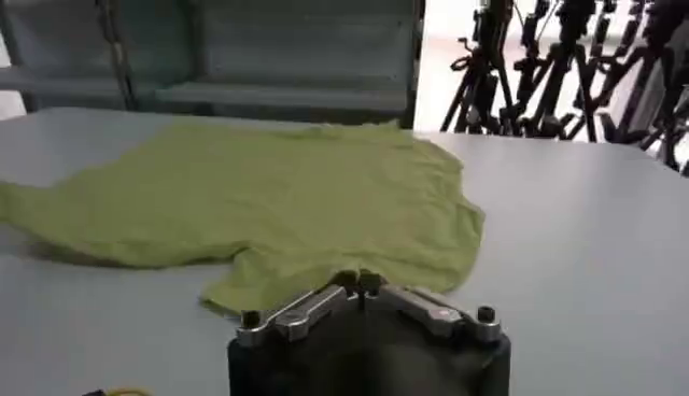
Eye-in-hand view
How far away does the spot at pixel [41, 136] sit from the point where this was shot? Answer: 24.8 inches
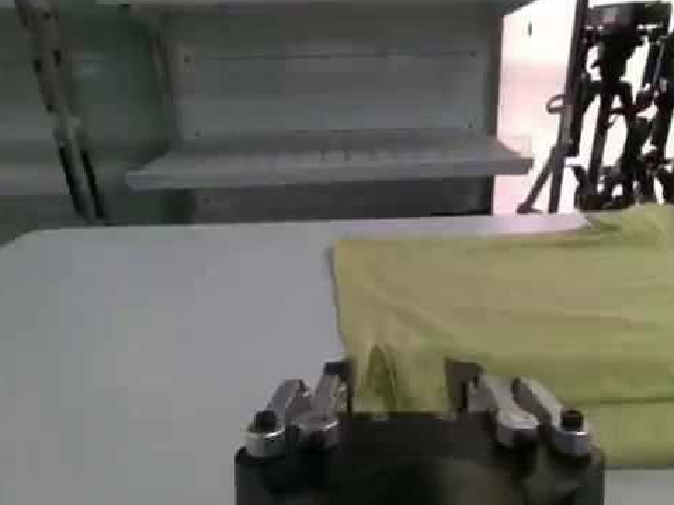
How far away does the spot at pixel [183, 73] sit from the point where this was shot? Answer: 50.8 inches
